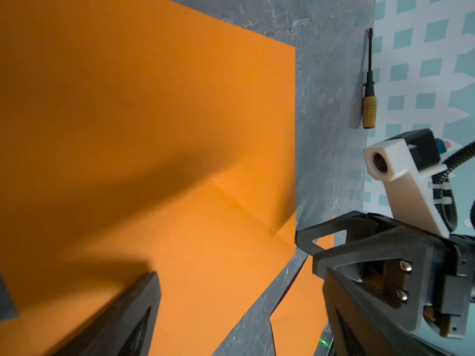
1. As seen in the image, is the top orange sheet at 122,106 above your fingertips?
Yes.
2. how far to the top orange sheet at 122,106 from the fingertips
Around 9.0 cm to the top orange sheet at 122,106.
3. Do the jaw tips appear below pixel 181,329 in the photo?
No.
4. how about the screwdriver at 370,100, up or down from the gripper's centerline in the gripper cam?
Move the hand up.
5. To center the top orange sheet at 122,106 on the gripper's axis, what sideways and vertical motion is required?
To center the top orange sheet at 122,106 on the tool axis, the gripper moves 4.6 cm to the left and 7.4 cm up.
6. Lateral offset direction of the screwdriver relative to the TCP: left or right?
right
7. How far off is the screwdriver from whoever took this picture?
36.8 cm.
